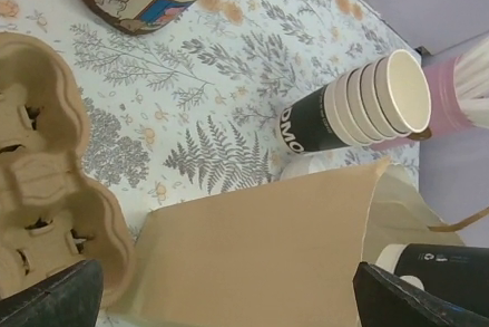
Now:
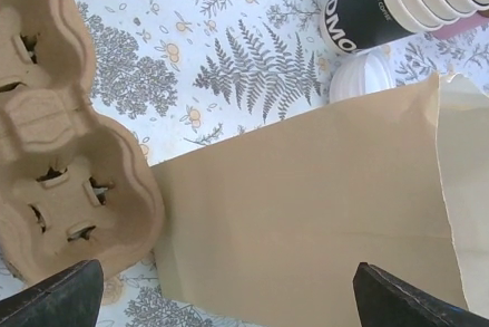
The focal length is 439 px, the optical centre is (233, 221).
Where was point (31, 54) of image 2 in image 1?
[32, 121]
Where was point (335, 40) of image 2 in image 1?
[287, 142]
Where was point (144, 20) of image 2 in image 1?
[128, 107]
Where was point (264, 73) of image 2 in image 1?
[225, 161]
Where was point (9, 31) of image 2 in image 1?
[16, 102]
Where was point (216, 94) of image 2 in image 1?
[182, 174]
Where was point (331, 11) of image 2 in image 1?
[285, 118]
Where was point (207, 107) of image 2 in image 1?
[173, 185]
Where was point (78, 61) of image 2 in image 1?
[75, 133]
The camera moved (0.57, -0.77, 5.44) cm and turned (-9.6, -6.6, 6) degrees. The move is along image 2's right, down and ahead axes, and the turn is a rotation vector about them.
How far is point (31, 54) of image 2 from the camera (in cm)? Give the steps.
In image 1: (32, 121)
Lens distortion: small
Without the rotation = (32, 121) rotated by (9.6, 6.6, -6) degrees = (69, 66)
Shift in x = 69 - 31 = 38 px
Pixels from centre = 69 - 233 = -164 px
Depth = (focal length × move right - pixels from centre × move ahead) / shift = (439 × 0.57 - (-164) × 5.44) / 38 = (250.23 - (-892.16)) / 38 = 1142.39 / 38 = 30.1 cm
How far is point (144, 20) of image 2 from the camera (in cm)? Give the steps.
In image 1: (128, 107)
Lens distortion: small
Without the rotation = (128, 107) rotated by (9.6, 6.6, -6) degrees = (160, 38)
Shift in y = 38 - 20 = 18 px
Pixels from centre = 38 - 221 = -183 px
Depth = (focal length × move down - pixels from centre × move ahead) / shift = (439 × (-0.77) - (-183) × 5.44) / 18 = (-338.03 - (-995.52)) / 18 = 657.49 / 18 = 36.5 cm
